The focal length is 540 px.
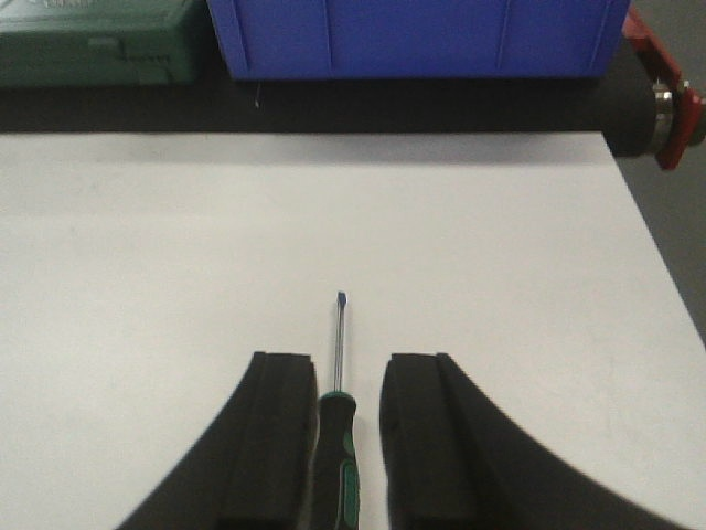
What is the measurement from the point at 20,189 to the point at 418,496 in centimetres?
64.5

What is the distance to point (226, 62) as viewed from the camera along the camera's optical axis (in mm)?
653

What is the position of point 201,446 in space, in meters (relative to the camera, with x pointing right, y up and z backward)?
(-0.023, -0.030, -0.082)

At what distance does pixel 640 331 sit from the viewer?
1.375 feet

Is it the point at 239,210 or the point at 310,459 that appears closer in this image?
the point at 310,459

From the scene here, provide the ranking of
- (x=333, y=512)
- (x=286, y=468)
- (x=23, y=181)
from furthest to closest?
(x=23, y=181) → (x=333, y=512) → (x=286, y=468)

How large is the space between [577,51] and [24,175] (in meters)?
0.625

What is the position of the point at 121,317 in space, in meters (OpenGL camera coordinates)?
(-0.192, -0.058, -0.457)

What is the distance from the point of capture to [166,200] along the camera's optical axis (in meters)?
0.569

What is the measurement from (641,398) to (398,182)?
0.296 metres

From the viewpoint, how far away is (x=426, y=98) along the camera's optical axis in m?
0.638

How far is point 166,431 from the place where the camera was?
379 mm

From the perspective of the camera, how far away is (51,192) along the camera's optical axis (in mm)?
589

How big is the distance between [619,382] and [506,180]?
0.239 m

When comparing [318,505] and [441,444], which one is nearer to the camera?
[441,444]

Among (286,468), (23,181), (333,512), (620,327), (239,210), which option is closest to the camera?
(286,468)

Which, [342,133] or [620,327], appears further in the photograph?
[342,133]

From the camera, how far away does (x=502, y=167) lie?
575mm

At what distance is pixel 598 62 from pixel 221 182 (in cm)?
43.3

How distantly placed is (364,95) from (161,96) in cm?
24.7

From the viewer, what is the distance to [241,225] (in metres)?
0.532

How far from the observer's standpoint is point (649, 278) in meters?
0.457

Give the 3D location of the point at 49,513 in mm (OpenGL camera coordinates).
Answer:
(-189, -166, -342)
